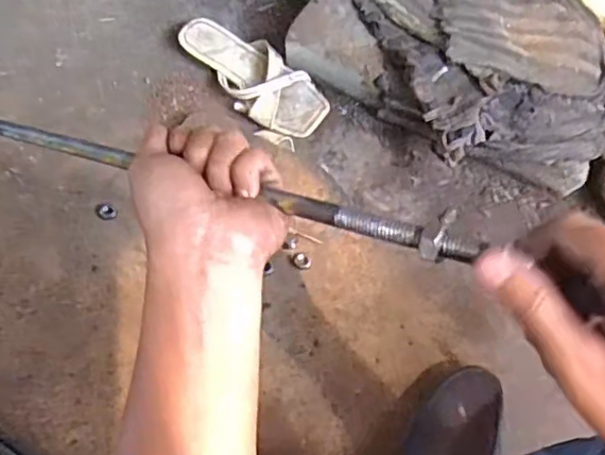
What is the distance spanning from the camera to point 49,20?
922 mm

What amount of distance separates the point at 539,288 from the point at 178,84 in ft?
2.32

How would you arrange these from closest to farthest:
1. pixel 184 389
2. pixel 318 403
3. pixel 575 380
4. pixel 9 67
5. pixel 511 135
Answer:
1. pixel 575 380
2. pixel 184 389
3. pixel 318 403
4. pixel 511 135
5. pixel 9 67

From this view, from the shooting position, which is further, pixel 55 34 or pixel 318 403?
pixel 55 34

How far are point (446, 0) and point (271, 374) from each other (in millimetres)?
523

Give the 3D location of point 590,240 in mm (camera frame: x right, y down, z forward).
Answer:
(118, 5, 262)

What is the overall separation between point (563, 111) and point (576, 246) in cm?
57.6

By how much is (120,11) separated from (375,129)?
0.41 meters

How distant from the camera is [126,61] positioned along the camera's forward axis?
898mm

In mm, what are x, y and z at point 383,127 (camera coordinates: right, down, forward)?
(109, -135, 859)

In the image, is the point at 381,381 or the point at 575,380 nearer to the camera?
the point at 575,380

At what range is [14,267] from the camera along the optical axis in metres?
0.76

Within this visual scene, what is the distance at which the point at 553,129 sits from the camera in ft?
2.54

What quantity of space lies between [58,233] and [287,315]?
0.979 ft

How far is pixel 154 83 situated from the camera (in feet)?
2.89

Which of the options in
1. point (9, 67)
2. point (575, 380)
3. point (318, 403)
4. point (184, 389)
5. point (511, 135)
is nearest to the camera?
point (575, 380)

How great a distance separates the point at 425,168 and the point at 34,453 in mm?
564

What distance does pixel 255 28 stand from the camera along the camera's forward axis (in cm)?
93.0

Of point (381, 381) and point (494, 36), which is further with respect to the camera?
point (494, 36)

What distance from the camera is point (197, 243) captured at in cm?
30.9

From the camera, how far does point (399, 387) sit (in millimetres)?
713

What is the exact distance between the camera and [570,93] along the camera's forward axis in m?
0.79

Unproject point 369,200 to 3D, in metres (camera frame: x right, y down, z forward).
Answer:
(0.085, -0.034, 0.808)
